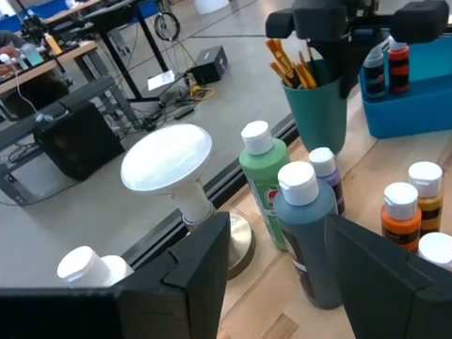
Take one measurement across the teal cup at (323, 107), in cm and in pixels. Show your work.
True size ≈ 7.0 cm
Opposite edges: (293, 118), (346, 100)
Apparent size = √((346 − 293)² + (118 − 100)²) = 56 px
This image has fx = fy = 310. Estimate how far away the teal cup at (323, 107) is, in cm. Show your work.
Depth = focal length × true size / apparent size = 310 × 7.0 / 56 = 38.8 cm
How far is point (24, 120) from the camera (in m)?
2.261
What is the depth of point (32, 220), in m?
2.251
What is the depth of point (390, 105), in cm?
43.1
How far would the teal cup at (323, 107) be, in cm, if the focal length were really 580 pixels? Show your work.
Depth = focal length × true size / apparent size = 580 × 7.0 / 56 = 72.5 cm
